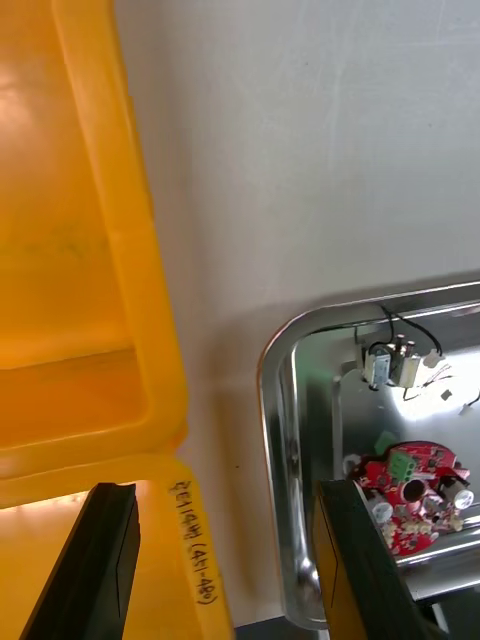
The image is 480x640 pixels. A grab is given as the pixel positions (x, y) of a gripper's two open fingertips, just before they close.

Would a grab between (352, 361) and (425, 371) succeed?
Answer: Yes

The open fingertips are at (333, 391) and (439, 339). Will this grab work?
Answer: No

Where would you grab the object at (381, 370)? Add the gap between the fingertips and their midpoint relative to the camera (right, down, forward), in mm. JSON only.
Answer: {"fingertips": [[348, 360], [431, 368]], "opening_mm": 59, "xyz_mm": [101, 34, 248]}

